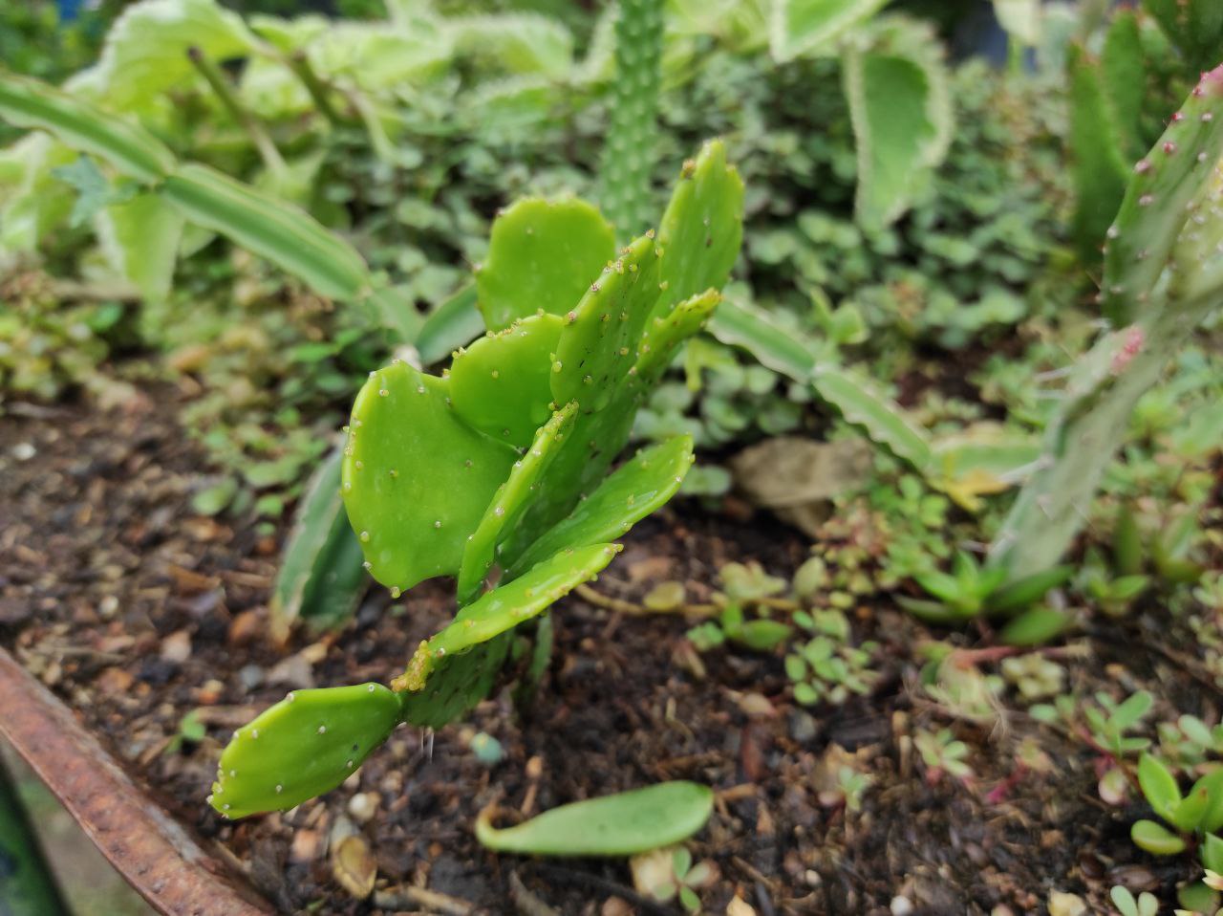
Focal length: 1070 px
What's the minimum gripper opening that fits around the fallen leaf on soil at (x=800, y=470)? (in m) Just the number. 0.035
